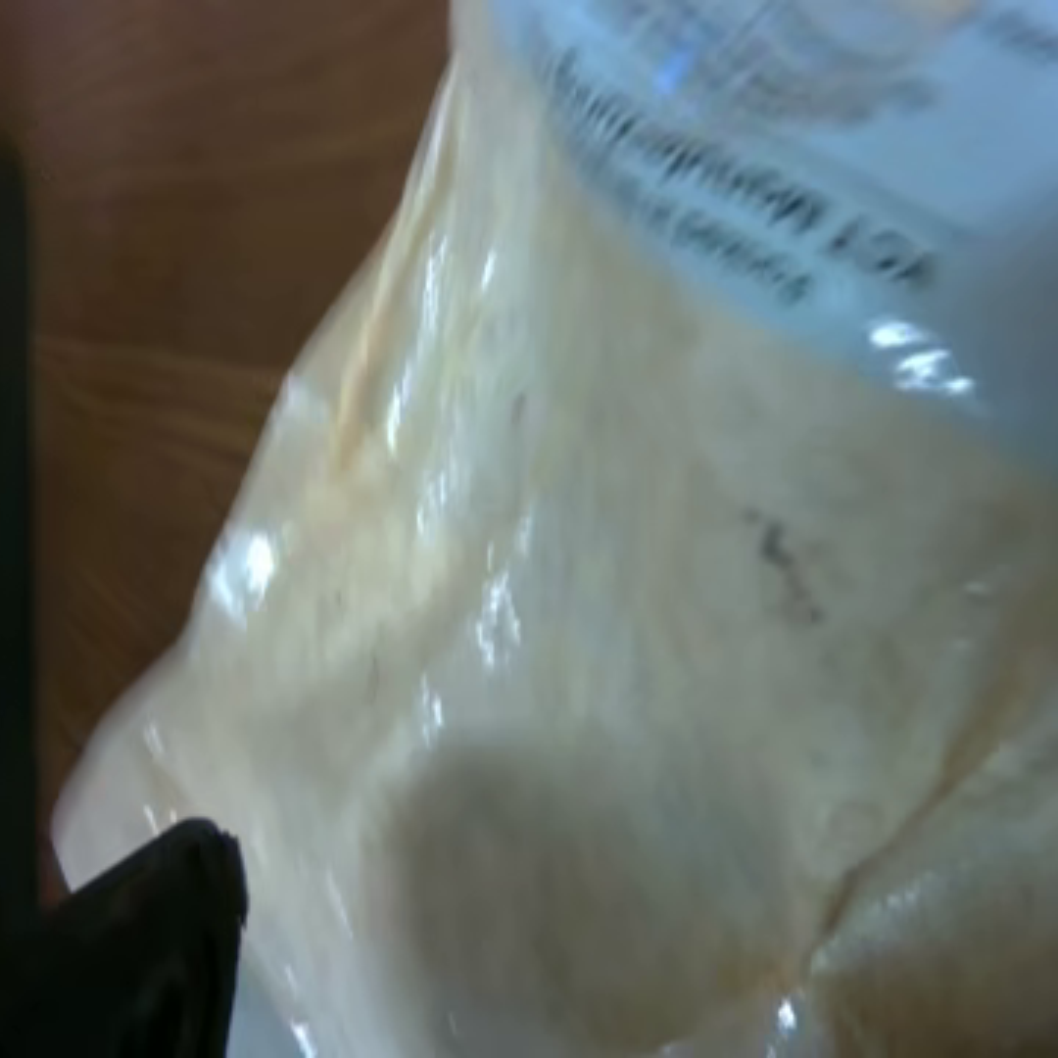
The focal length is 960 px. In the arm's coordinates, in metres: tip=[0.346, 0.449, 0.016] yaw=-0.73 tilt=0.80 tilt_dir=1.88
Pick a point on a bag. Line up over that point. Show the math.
Bag: pixel (862, 662)
Spot straight below the gripper: (767, 802)
Offset right in the image ~ 0.012 m
Offset up in the image ~ 0.018 m
Image right, in the arm's axes = (cos(yaw), sin(yaw)) = (cos(-0.73), sin(-0.73)) = (0.745, -0.667)
Image up, in the arm's axes = (-sin(yaw), cos(yaw)) = (0.667, 0.745)
Move = offset right * image right + offset up * image up = 0.012 * (0.745, -0.667) + 0.018 * (0.667, 0.745) = (0.021, 0.005) m
Target = tip + move = (0.346, 0.449) + (0.021, 0.005) = (0.367, 0.454) m
Length of the move = sqrt(0.021**2 + 0.005**2) = 0.022 m
Lined up before moving (within 0.02 m)? 0.022 >= 0.02, so no
